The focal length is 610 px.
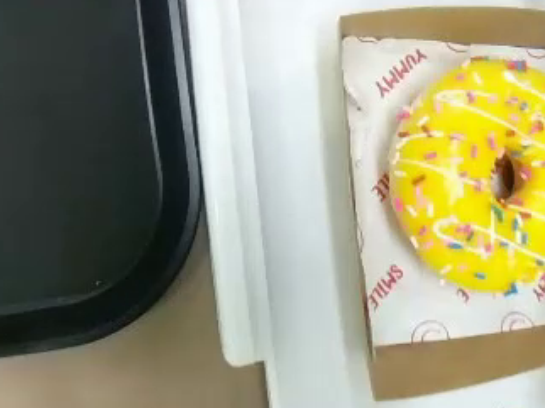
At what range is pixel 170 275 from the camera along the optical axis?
22.4cm

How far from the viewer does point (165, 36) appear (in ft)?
0.738

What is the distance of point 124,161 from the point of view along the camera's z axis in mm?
229

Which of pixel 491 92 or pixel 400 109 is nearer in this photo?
pixel 491 92

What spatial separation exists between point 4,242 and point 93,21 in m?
0.092

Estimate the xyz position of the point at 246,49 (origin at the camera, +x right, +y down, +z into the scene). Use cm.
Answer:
(-1.0, -5.7, 22.2)

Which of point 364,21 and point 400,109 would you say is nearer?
point 364,21

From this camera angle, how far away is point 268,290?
0.223 meters

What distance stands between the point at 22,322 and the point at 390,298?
14.9 centimetres

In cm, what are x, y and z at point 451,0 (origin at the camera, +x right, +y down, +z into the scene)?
(7.6, -8.9, 24.6)

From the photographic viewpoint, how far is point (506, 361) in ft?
0.778

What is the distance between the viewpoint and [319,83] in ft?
0.760

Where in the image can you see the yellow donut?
(496, 195)

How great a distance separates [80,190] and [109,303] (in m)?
0.045

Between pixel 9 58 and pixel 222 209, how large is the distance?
10.3 cm

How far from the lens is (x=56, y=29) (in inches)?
8.66

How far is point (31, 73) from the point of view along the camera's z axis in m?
0.220
